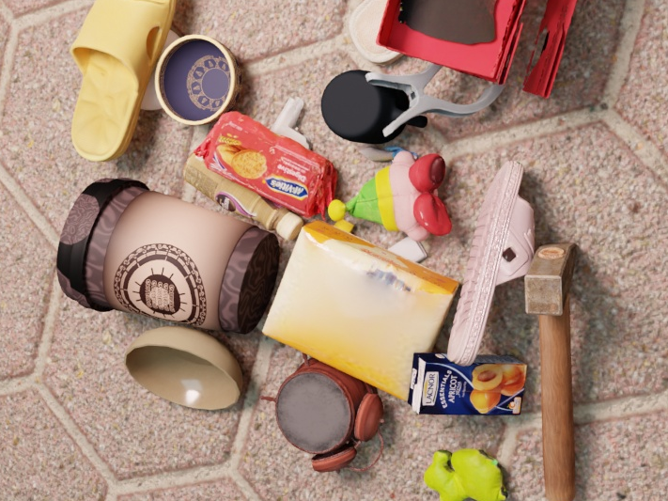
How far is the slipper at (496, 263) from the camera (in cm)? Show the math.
Opposite edges: (518, 162), (467, 365)
Physical size across the view ≈ 23.2 cm
Size in pixels = √((518 - 467)² + (365 - 162)²) = 209 px
Focal length ≈ 860 px
Distance from the camera = focal length × physical size / size in pixels = 860 × 23.2 / 209 = 95.5 cm
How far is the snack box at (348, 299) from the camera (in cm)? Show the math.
Opposite edges: (281, 275), (434, 342)
Physical size across the view ≈ 19.8 cm
Size in pixels = √((434 - 281)² + (342 - 275)²) = 167 px
Distance from the camera = focal length × physical size / size in pixels = 860 × 19.8 / 167 = 102.0 cm
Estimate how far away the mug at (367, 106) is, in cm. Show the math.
Opposite edges: (333, 78), (424, 127)
Physical size across the view ≈ 12.1 cm
Size in pixels = √((424 - 333)² + (127 - 78)²) = 103 px
Distance from the camera = focal length × physical size / size in pixels = 860 × 12.1 / 103 = 101.0 cm
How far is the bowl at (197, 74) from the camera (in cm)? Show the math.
Opposite edges: (195, 34), (195, 125)
Physical size across the view ≈ 11.7 cm
Size in pixels = 125 - 34 = 91 px
Distance from the camera = focal length × physical size / size in pixels = 860 × 11.7 / 91 = 110.6 cm
